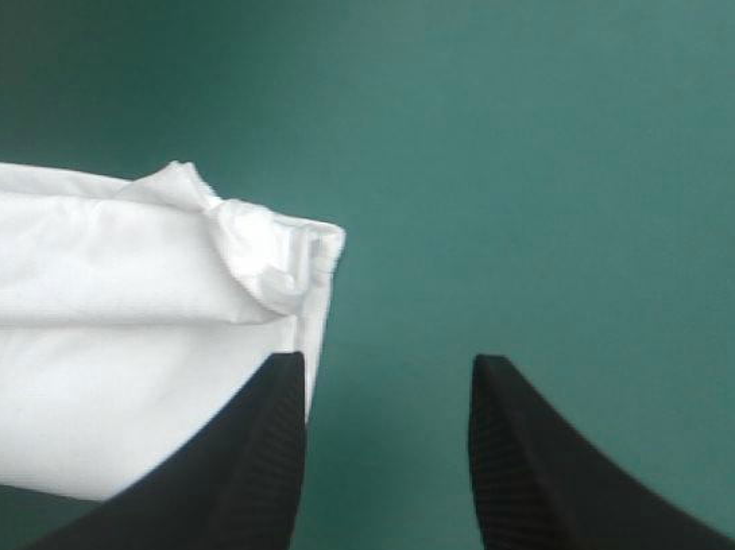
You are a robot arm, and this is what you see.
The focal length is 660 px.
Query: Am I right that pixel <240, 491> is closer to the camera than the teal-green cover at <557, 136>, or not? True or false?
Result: true
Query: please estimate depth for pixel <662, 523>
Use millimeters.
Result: Roughly 72 millimeters.
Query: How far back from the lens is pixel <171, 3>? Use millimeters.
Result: I'd say 359 millimeters.
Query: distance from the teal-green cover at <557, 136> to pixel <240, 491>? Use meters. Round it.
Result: Estimated: 0.31 meters.
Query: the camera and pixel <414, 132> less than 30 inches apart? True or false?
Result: true
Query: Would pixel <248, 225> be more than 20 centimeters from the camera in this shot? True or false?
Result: true
